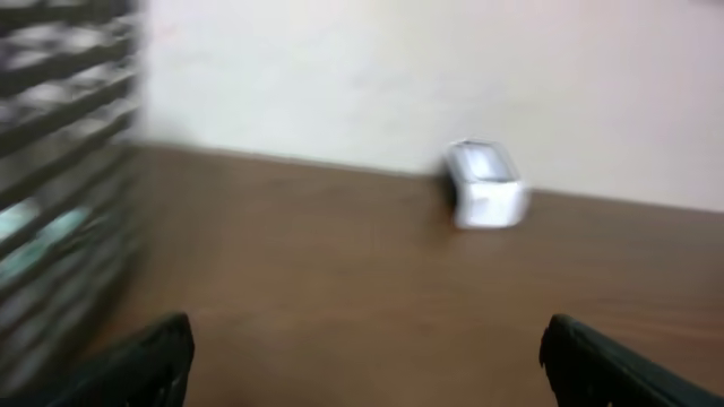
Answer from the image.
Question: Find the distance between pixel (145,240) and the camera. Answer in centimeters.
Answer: 35.6 cm from the camera.

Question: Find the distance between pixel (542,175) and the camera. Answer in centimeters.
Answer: 65.7 cm from the camera.

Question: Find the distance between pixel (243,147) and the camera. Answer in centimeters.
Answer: 59.3 cm from the camera.

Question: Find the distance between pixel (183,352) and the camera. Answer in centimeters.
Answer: 9.2 cm from the camera.

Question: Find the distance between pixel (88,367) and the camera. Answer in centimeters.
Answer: 6.5 cm from the camera.

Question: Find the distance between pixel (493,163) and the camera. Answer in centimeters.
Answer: 50.8 cm from the camera.

